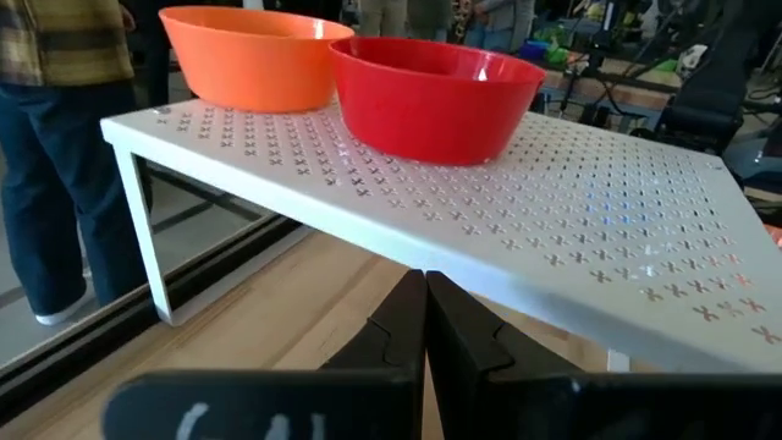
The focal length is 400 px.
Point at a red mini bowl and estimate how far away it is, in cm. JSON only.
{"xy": [435, 97], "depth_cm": 18.9}
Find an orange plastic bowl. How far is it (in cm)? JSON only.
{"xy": [253, 56], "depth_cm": 22.2}
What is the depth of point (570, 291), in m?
0.13
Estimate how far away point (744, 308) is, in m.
0.14
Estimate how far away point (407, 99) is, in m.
0.19
